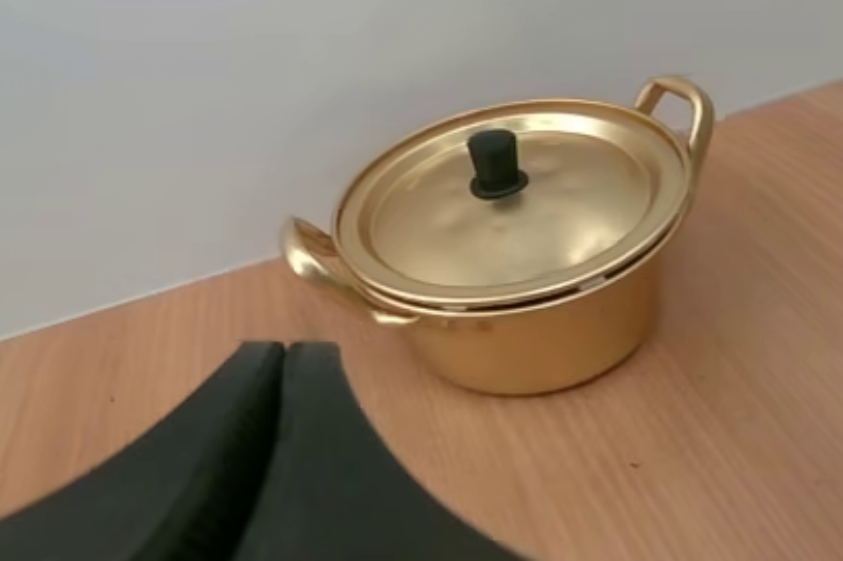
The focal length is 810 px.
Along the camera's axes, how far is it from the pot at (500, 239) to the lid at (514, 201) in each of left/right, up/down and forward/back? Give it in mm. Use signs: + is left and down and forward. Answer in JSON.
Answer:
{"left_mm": -10, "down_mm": -16, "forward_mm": 20}
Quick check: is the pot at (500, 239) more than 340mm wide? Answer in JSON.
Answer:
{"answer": false}
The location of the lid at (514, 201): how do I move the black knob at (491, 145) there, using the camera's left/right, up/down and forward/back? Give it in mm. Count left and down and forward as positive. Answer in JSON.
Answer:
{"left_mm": -10, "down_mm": 27, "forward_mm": -7}
